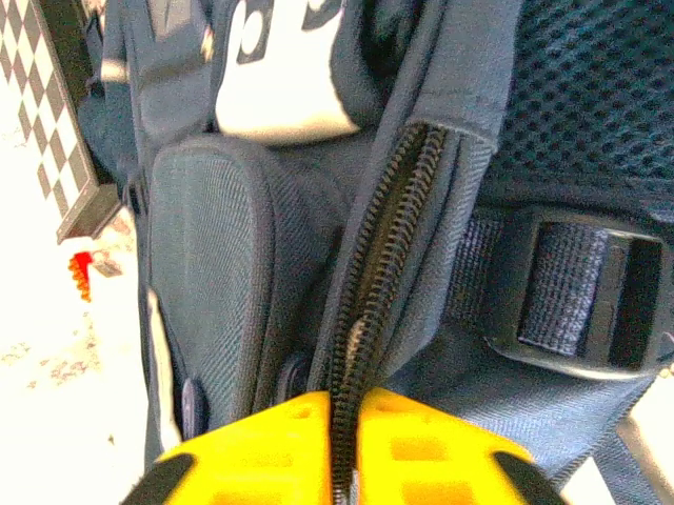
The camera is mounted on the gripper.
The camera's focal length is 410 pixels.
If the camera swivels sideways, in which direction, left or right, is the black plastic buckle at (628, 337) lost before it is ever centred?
left

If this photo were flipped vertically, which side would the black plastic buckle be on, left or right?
right

